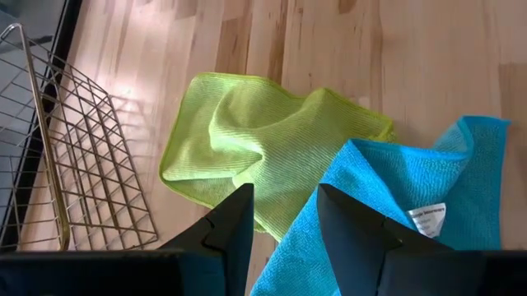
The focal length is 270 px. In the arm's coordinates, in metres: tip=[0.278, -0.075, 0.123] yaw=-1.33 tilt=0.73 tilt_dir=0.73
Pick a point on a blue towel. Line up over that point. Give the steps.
Blue towel: pixel (395, 189)
Where the gripper would land: (339, 213)
Error right in the picture ~ 0.044 m
Error up in the picture ~ 0.013 m
Picture right, in the arm's axes = (cos(yaw), sin(yaw)) = (cos(-1.33), sin(-1.33)) = (0.238, -0.971)
Picture up, in the arm's axes = (-sin(yaw), cos(yaw)) = (0.971, 0.238)
Move = error right * picture right + error up * picture up = 0.044 * (0.238, -0.971) + 0.013 * (0.971, 0.238) = (0.023, -0.040) m
New position = tip + move = (0.278, -0.075) + (0.023, -0.040) = (0.301, -0.115) m
Length of the move = sqrt(0.023**2 + (-0.040)**2) = 0.046 m
Lined up before the move (within 0.02 m)? 0.046 >= 0.02, so no
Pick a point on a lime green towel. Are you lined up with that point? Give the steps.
Lime green towel: pixel (263, 141)
Where the gripper would land: (339, 213)
Error right in the picture ~ -0.058 m
Error up in the picture ~ 0.064 m
Picture right, in the arm's axes = (cos(yaw), sin(yaw)) = (cos(-1.33), sin(-1.33)) = (0.238, -0.971)
Picture up, in the arm's axes = (-sin(yaw), cos(yaw)) = (0.971, 0.238)
Move = error right * picture right + error up * picture up = -0.058 * (0.238, -0.971) + 0.064 * (0.971, 0.238) = (0.048, 0.072) m
New position = tip + move = (0.278, -0.075) + (0.048, 0.072) = (0.326, -0.003) m
Length of the move = sqrt(0.048**2 + 0.072**2) = 0.087 m
Lined up (within 0.02 m)? 0.087 >= 0.02, so no
